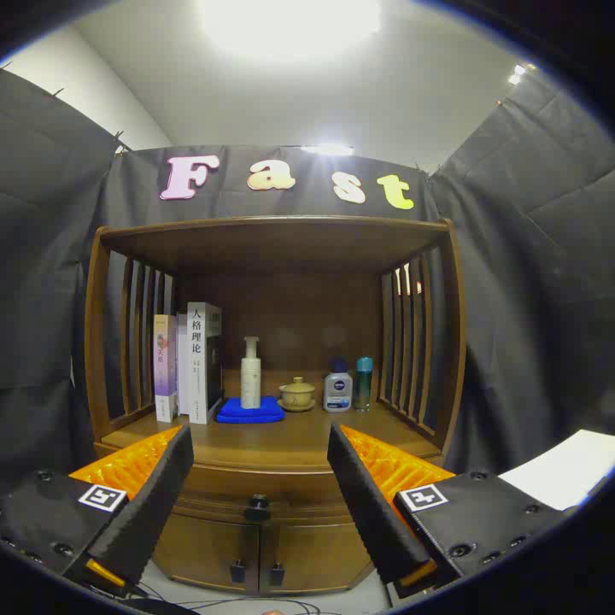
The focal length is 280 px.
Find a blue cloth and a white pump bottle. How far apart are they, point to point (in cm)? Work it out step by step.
Blue cloth: pixel (269, 412), depth ≈ 52.3 cm
White pump bottle: pixel (249, 364), depth ≈ 58.4 cm
Difference across the image ≈ 11.0 cm
Depth difference = 58.4 - 52.3 = 6.1 cm
Straight-line distance = √(difference across the image² + depth difference²) = √(11.0² + 6.1²) = 12.6 cm
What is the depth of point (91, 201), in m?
1.038
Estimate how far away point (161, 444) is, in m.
0.121
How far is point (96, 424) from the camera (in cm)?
34.9
